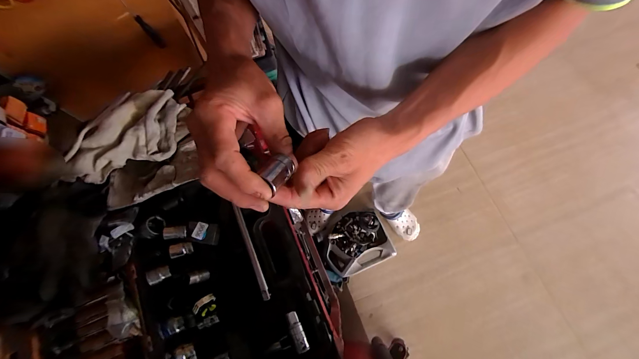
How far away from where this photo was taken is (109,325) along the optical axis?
17.34 inches

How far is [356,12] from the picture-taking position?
209mm

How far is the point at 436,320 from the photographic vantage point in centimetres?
116.1

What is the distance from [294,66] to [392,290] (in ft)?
3.653

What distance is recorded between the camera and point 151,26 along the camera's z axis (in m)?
0.746

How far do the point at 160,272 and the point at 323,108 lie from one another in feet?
1.321

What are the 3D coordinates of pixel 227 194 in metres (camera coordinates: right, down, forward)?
(-0.074, 0.012, 0.217)

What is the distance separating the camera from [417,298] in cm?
119.7

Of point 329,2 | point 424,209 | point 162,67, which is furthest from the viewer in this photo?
point 424,209

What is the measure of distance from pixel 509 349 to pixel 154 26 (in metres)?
1.750

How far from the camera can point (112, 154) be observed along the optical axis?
0.497 meters

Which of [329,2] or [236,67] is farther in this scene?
[236,67]

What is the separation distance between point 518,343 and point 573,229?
0.586 m

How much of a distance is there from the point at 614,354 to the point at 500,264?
0.560 meters

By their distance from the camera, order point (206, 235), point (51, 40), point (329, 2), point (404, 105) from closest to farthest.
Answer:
point (329, 2) → point (404, 105) → point (206, 235) → point (51, 40)

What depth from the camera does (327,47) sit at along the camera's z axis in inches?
10.06

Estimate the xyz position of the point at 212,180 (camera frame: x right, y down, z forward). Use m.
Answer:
(-0.085, 0.001, 0.214)

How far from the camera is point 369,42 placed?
0.232 meters

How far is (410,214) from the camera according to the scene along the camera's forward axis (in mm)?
1251

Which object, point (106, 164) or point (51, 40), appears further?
point (51, 40)

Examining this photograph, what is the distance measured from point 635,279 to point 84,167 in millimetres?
2071

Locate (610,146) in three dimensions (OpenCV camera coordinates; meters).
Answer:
(1.498, -0.172, 1.391)

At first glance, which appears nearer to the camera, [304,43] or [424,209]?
[304,43]
